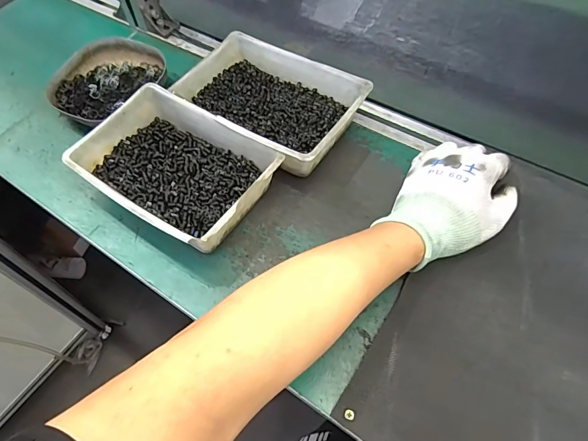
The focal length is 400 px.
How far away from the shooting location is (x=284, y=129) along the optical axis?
1.525 ft

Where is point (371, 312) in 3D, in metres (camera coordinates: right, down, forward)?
(0.072, 0.086, 0.378)

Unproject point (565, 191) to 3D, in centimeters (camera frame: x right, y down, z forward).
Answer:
(28.3, -3.1, 44.0)

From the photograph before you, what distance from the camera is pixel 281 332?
0.24 metres

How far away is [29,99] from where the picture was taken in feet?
1.73

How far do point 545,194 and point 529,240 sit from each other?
6.2 centimetres

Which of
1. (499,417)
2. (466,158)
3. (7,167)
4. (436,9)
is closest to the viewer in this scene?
(499,417)

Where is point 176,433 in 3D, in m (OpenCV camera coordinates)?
(-0.061, 0.109, 0.200)

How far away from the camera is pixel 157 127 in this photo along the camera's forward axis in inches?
18.95

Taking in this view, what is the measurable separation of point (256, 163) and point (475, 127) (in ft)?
0.91

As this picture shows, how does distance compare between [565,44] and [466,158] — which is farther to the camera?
[565,44]

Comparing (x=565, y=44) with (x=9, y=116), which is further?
(x=565, y=44)

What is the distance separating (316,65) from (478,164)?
223mm

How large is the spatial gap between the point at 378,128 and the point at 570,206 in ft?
0.71

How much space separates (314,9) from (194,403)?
0.60m

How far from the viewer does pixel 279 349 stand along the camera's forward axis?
0.24 metres

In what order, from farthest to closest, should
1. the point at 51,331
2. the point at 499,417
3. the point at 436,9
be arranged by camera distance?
the point at 51,331 → the point at 436,9 → the point at 499,417

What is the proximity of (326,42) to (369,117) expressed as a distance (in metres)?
0.16

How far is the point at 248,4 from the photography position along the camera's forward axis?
639 millimetres

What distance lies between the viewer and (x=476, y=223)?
373 mm

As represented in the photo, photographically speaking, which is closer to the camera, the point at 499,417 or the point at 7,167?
the point at 499,417

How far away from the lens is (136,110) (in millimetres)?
458

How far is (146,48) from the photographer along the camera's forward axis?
532 mm
